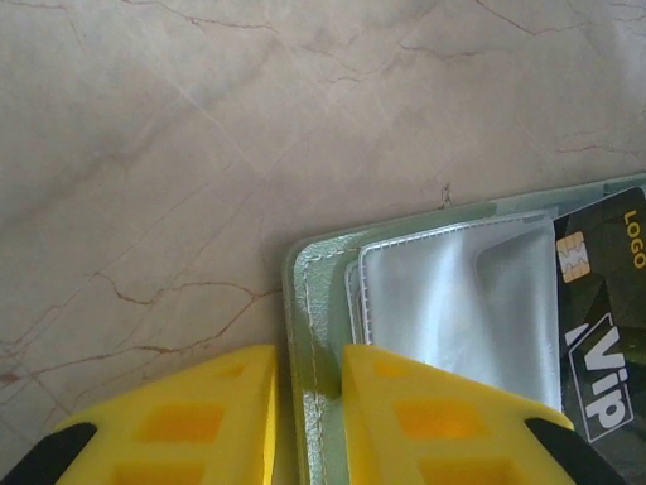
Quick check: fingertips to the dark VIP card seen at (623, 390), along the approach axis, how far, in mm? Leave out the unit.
23
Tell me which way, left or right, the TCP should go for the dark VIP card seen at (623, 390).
right
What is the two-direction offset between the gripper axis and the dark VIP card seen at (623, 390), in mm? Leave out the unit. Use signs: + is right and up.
[83, -33]
